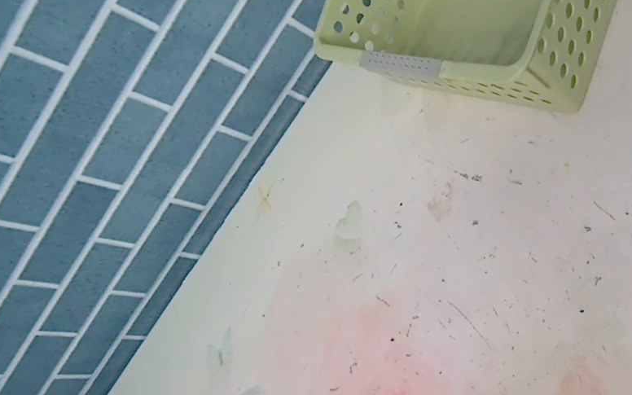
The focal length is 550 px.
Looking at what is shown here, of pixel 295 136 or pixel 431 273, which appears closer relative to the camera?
pixel 431 273

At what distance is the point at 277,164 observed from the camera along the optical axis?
612mm

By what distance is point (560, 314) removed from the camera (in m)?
0.324

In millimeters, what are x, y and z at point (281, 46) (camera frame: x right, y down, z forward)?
(-28, -140, 589)

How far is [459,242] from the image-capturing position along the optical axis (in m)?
0.402

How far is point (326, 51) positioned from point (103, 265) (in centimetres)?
36.7

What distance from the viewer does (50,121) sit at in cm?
56.7

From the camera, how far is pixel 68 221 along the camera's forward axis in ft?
2.083

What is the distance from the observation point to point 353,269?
0.485 m

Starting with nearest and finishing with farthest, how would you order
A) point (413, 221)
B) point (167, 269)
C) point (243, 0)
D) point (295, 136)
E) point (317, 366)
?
point (413, 221) < point (317, 366) < point (243, 0) < point (295, 136) < point (167, 269)

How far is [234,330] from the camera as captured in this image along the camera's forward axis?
1.955 ft

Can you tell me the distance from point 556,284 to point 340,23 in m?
0.263

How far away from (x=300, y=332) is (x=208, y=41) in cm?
26.1

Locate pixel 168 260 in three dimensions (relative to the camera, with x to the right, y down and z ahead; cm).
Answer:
(-15.1, 6.6, 70.6)

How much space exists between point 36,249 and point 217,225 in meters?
0.159

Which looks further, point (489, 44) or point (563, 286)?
point (489, 44)

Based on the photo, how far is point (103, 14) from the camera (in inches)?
20.58

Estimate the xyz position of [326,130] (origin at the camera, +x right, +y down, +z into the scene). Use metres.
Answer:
(0.014, -0.060, 0.562)

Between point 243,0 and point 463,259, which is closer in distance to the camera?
point 463,259

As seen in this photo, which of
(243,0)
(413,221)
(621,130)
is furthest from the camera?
(243,0)

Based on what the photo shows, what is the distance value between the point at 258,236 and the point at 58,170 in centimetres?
17.5

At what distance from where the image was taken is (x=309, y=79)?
621mm

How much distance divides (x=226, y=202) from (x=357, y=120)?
0.712 feet
